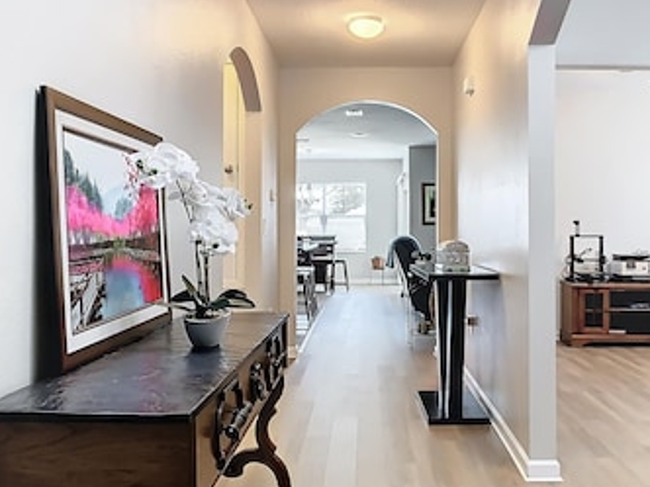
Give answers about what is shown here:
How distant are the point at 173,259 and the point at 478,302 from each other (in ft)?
8.04

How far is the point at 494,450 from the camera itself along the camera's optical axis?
11.3 ft

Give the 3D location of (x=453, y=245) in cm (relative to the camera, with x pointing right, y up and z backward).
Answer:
(81, -1, -424)

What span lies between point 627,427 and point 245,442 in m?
2.15

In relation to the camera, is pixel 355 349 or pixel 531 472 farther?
pixel 355 349

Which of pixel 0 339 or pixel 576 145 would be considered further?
pixel 576 145

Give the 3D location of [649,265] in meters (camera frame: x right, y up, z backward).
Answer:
(3.37, -0.22, -6.94)

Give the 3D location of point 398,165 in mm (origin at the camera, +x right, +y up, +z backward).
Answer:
(1509, 1594, -13820)

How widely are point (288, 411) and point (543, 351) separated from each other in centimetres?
173

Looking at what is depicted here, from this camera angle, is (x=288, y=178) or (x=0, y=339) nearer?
(x=0, y=339)

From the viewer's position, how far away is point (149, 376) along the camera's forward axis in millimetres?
1533

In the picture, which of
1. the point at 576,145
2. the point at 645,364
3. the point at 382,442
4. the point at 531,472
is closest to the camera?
the point at 531,472

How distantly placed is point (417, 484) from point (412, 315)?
17.5 ft

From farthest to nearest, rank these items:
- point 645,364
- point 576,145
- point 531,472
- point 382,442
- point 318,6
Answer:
point 576,145 → point 645,364 → point 318,6 → point 382,442 → point 531,472

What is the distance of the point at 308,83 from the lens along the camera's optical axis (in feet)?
19.7

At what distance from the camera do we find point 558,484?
117 inches

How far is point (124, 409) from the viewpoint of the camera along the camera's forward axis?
50.2 inches

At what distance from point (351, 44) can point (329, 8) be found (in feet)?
2.80

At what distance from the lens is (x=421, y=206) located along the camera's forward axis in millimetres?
12015

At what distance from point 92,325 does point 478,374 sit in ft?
10.9

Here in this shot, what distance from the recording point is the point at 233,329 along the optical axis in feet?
7.23

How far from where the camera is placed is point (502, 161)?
372cm

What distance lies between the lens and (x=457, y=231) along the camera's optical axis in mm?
5898
